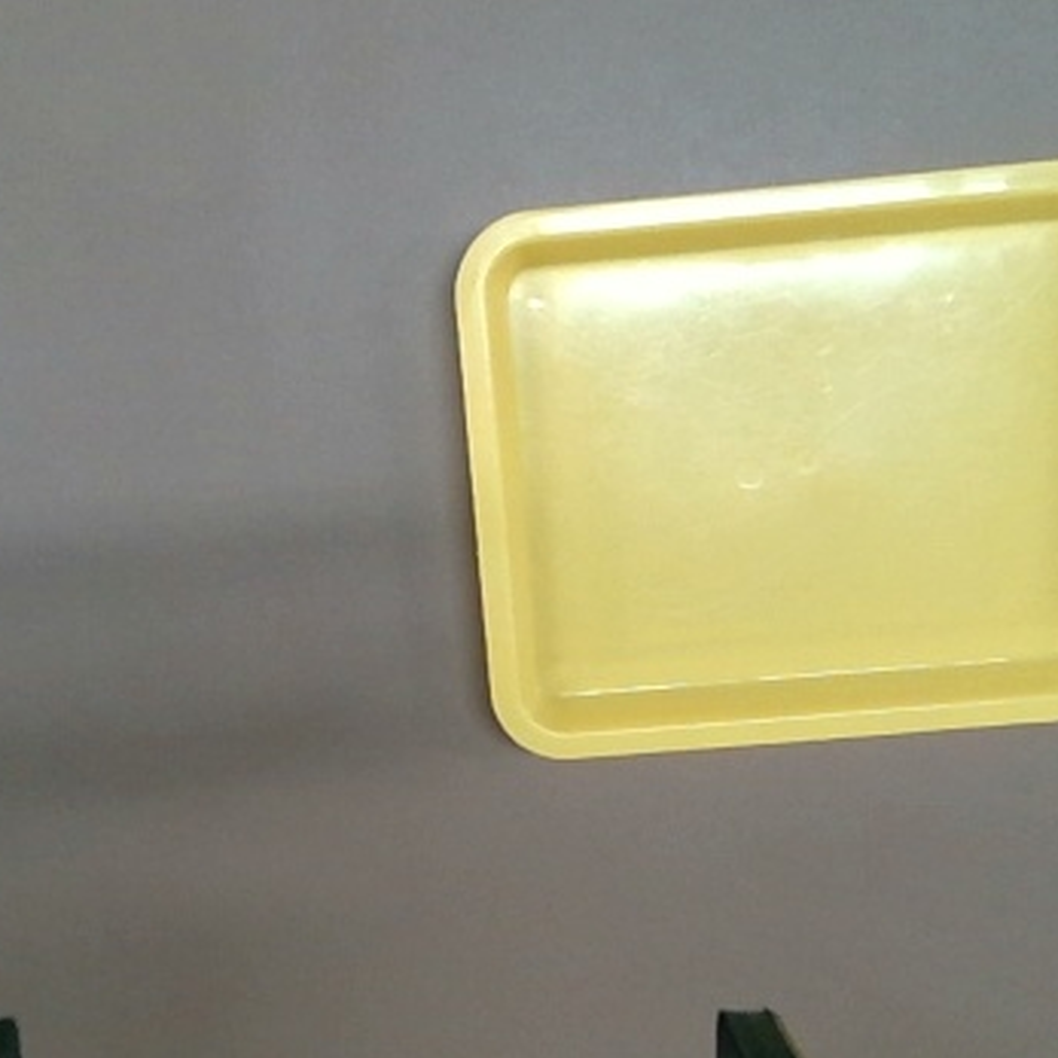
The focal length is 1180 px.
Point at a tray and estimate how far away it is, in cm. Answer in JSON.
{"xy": [824, 449], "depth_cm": 58.0}
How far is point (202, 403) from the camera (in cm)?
58.5
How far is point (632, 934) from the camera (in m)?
0.639
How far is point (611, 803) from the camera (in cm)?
62.3
